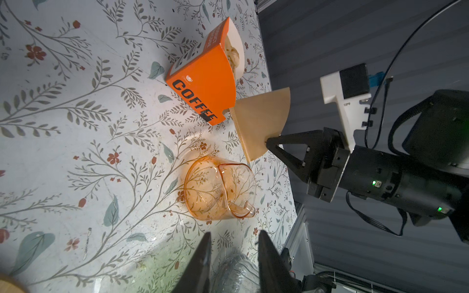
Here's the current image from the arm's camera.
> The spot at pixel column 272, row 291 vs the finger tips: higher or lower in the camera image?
In the camera image, the spot at pixel column 272, row 291 appears lower than the finger tips.
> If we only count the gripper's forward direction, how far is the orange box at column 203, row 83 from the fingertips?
Depth-wise, along the approach, the orange box at column 203, row 83 lies in front of the fingers by 18.7 centimetres.
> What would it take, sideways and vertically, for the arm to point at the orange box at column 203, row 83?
To point right at the orange box at column 203, row 83, I need to shift 4.1 centimetres to the left and 5.8 centimetres up.
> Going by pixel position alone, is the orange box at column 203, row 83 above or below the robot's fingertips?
The orange box at column 203, row 83 appears above the robot's fingertips in the picture.
